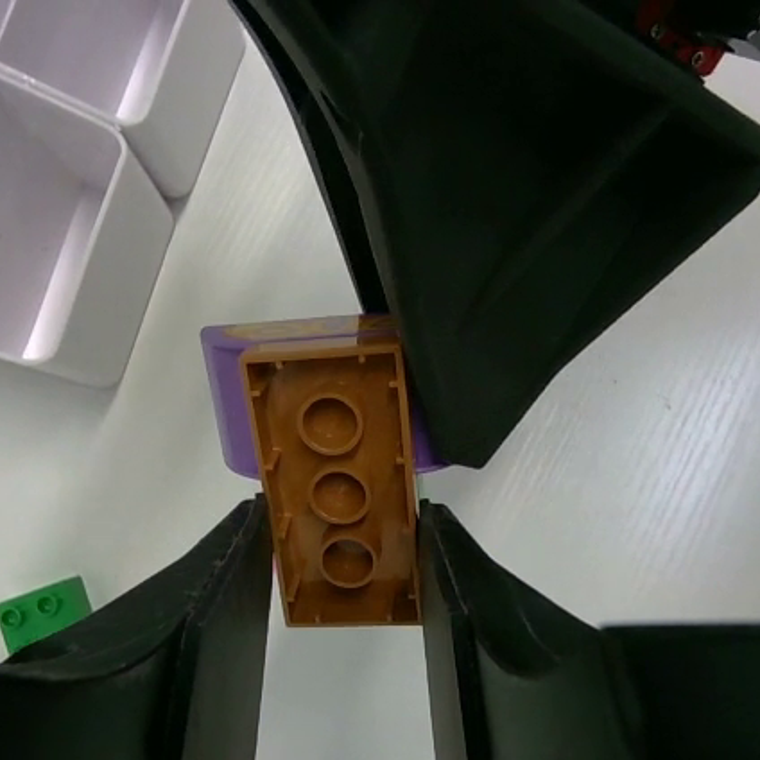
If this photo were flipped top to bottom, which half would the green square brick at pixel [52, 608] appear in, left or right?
Left.
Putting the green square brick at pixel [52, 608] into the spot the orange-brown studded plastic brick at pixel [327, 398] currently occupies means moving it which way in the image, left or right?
Right.
